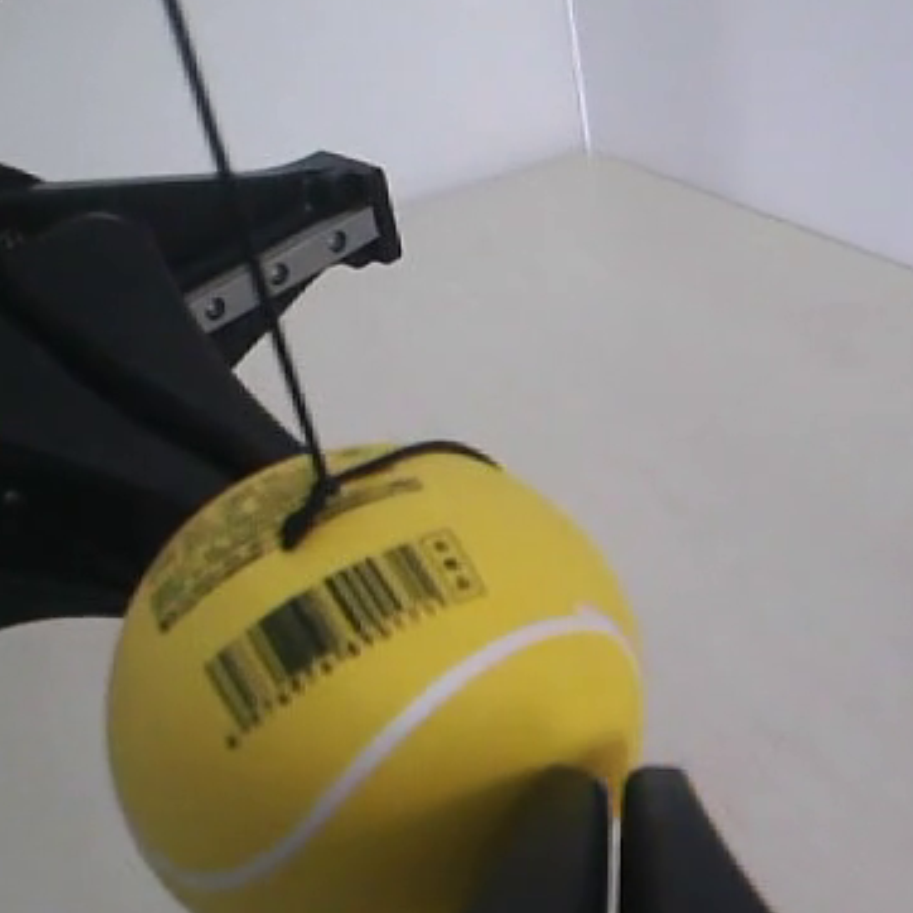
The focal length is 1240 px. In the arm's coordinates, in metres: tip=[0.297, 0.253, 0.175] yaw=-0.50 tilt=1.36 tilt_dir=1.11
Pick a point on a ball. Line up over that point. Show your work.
Ball: pixel (364, 702)
Going straight down, the gripper lands at: (619, 855)
Error right in the picture ≈ -0.018 m
Error up in the picture ≈ -0.005 m, ignoring height (the point only appears above the landing spot because of the viewpoint)
Picture right, in the arm's axes = (cos(yaw), sin(yaw)) = (cos(-0.50), sin(-0.50)) = (0.878, -0.479)
Picture up, in the arm's axes = (-sin(yaw), cos(yaw)) = (0.479, 0.878)
Move = error right × picture right + error up × picture up = -0.018 × (0.878, -0.479) + (-0.005) × (0.479, 0.878) = (-0.018, 0.004) m
Goal = tip + move = (0.297, 0.253) + (-0.018, 0.004) = (0.279, 0.257) m
Distance to move = √((-0.018)² + 0.004²) = 0.018 m
Lined up to begin with (within 0.02 m)? 0.018 < 0.02, so yes
